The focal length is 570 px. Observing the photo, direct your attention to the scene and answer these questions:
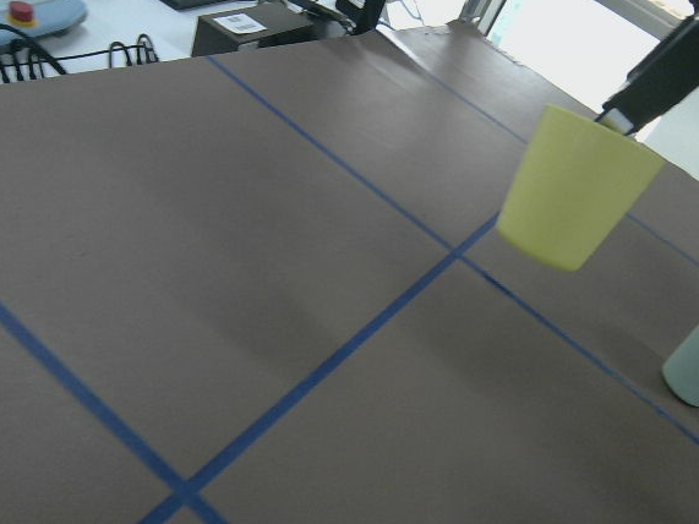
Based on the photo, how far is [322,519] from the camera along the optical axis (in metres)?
0.351

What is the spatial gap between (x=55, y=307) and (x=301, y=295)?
0.181 metres

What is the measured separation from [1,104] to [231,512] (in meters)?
0.408

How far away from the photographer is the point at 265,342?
1.411ft

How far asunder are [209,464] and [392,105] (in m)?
0.573

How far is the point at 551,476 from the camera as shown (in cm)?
44.1

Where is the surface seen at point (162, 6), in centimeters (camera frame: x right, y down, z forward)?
(-31.2, -42.6, 96.3)

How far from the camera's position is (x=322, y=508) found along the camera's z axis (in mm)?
356

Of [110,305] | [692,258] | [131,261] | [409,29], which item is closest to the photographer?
[110,305]

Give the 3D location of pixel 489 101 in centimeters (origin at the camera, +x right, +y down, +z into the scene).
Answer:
(22.9, -26.4, 92.9)

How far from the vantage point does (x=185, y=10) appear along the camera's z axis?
990 millimetres

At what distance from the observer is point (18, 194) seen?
0.444 m

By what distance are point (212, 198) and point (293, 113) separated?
0.205m

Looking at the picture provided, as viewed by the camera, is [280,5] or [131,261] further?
[280,5]

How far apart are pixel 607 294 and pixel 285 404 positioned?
0.437m

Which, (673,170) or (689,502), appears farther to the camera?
(673,170)

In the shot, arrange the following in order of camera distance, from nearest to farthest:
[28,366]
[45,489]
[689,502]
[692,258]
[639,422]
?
[45,489] → [28,366] → [689,502] → [639,422] → [692,258]

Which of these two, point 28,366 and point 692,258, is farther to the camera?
point 692,258

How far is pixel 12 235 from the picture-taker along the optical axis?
41.6 centimetres

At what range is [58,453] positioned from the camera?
324 millimetres

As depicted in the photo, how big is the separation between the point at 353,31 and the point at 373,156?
0.442 metres

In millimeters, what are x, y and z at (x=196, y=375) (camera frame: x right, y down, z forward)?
(-105, 78, 391)

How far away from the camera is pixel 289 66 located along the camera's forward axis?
754mm
